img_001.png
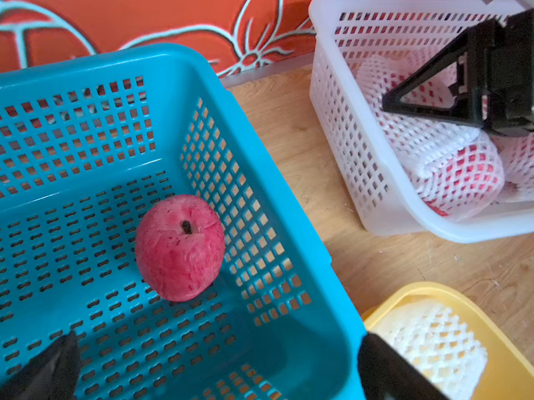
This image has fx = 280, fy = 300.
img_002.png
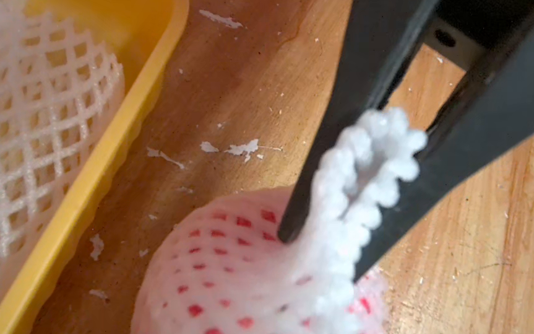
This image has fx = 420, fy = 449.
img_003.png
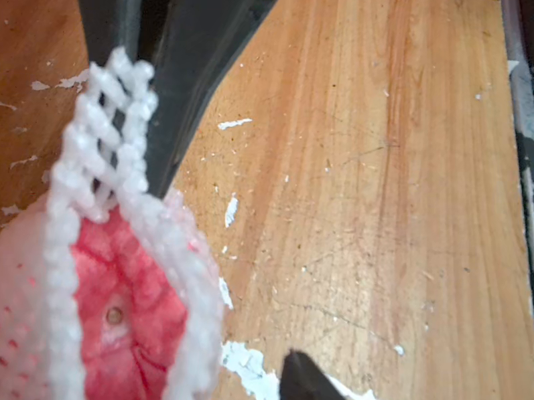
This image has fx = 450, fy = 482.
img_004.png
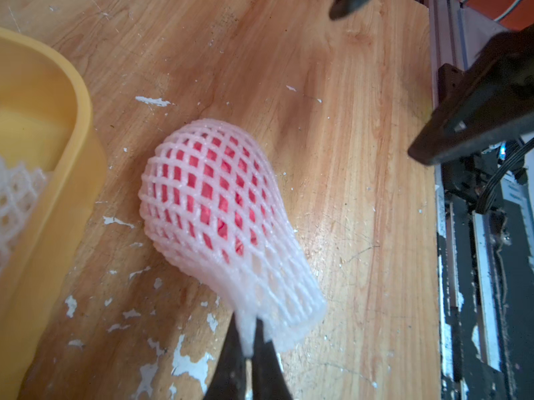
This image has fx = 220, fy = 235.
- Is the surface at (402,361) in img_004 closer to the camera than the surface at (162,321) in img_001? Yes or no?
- Yes
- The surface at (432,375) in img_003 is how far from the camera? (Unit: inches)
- 10.3 inches
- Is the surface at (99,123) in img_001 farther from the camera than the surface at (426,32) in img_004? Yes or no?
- No
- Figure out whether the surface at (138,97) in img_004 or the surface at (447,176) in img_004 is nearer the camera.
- The surface at (138,97) in img_004
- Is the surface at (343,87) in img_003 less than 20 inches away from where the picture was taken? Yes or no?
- Yes
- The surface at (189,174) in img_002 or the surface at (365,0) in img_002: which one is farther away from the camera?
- The surface at (189,174) in img_002
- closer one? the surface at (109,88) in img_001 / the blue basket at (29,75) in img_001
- The blue basket at (29,75) in img_001
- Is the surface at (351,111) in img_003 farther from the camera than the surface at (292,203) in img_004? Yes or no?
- Yes
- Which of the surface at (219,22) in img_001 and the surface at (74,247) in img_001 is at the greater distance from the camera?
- The surface at (219,22) in img_001
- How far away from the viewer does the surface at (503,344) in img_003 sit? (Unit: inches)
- 11.0 inches
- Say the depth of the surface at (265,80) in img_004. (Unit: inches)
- 9.2 inches
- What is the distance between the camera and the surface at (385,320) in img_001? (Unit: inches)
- 9.0 inches
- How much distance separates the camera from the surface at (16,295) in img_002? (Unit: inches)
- 4.7 inches
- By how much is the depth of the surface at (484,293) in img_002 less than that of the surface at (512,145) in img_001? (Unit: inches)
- 5.3 inches
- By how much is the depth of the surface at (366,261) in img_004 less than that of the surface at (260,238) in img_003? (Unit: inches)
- 2.4 inches
